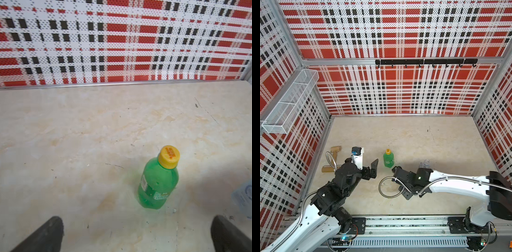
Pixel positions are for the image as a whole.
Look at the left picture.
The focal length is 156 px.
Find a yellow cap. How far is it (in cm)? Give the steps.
Position in the image: (169, 156)
Endpoints: (164, 167), (173, 146)
Span in the image = √((173 - 164)² + (167 - 146)²) = 23 px
Physical span ≈ 3.2 cm
Depth = focal length · physical span / span in the image = 156 · 3.2 / 23 = 21.7 cm
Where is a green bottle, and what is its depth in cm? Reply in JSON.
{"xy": [157, 184], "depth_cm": 24.8}
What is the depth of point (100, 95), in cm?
54.8
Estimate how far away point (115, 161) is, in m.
0.39
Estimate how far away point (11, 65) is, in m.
0.51
